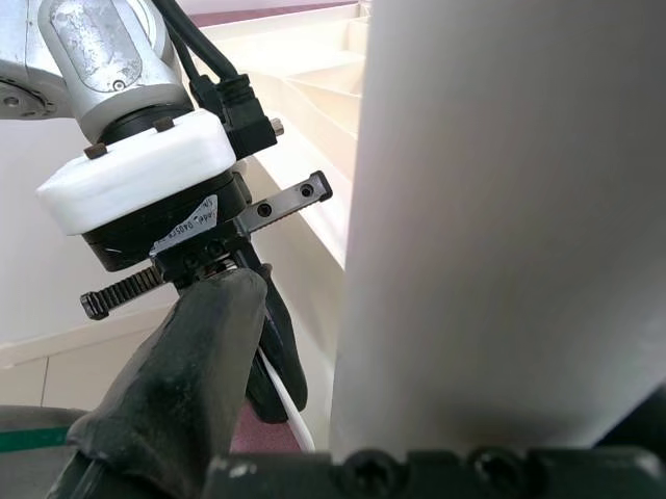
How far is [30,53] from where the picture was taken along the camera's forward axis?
167 mm

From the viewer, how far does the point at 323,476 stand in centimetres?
5.0

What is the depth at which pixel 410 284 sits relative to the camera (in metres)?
0.074

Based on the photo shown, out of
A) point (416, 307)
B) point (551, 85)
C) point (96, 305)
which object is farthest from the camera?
point (96, 305)

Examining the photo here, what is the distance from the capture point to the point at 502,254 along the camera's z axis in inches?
2.27

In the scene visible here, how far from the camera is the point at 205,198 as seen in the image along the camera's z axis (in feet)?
0.487

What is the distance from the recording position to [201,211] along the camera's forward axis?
0.149 metres

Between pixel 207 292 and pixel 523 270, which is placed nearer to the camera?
pixel 523 270

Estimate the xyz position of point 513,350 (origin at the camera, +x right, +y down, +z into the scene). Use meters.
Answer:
(0.026, 0.016, 0.062)

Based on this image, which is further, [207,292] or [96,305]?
[96,305]

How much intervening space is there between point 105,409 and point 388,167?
2.29 inches

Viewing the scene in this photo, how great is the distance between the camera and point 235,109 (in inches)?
6.45

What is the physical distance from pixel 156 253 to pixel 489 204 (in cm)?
12.3

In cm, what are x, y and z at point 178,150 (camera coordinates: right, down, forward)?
(-4.7, -2.8, 12.6)

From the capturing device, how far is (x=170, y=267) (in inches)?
5.98

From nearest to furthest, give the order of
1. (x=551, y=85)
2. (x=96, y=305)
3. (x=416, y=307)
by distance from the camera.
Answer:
1. (x=551, y=85)
2. (x=416, y=307)
3. (x=96, y=305)

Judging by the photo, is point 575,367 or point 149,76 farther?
point 149,76

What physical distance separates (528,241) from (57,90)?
201 millimetres

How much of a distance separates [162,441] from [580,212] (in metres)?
0.067

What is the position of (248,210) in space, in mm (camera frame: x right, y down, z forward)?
(-33, -13, 165)

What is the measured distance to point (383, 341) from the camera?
84 mm

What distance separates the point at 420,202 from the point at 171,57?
146 millimetres

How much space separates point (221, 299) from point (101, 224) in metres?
0.062
